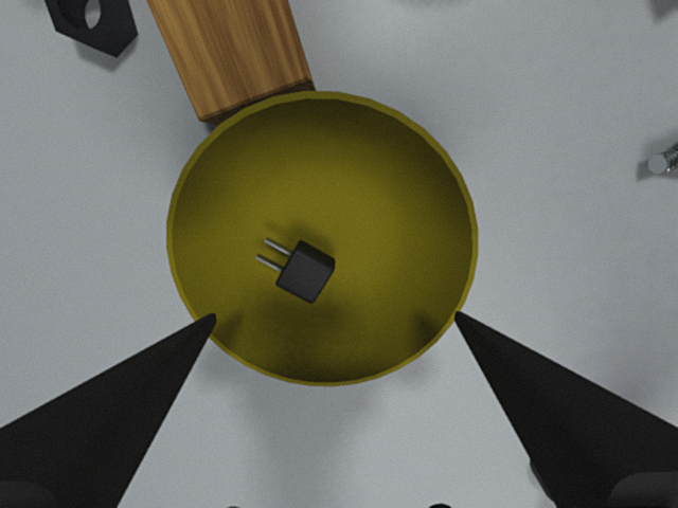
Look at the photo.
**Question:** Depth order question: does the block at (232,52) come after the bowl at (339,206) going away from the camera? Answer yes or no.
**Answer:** No.

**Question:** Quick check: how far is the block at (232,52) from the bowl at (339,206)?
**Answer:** ~96 mm.

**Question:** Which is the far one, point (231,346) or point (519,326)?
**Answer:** Point (519,326).

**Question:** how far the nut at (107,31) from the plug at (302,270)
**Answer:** ~157 mm.

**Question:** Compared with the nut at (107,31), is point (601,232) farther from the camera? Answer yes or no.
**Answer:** Yes.

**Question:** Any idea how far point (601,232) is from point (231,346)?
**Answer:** ~248 mm.

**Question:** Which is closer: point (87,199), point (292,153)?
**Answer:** Point (292,153).

